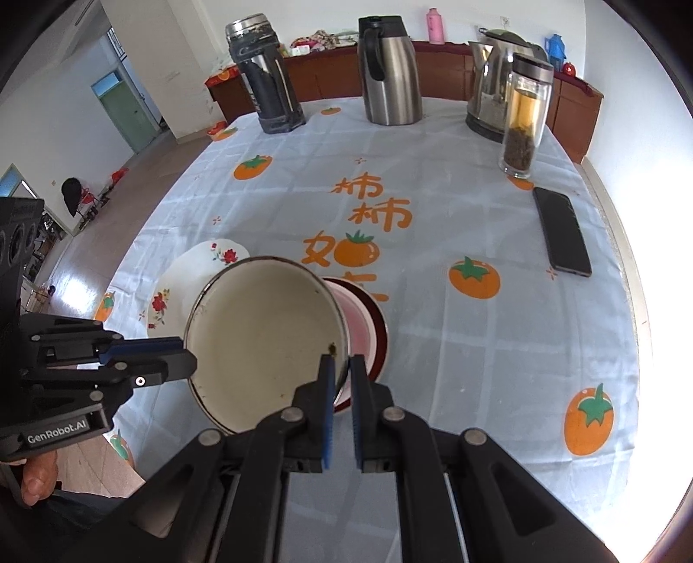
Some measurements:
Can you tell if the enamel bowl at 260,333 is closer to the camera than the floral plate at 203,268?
Yes.

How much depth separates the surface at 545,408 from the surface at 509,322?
53 millimetres.

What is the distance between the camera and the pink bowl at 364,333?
217 millimetres.

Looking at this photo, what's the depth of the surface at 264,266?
160 millimetres.

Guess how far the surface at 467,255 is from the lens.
296 millimetres.

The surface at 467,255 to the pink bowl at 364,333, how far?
177 millimetres.

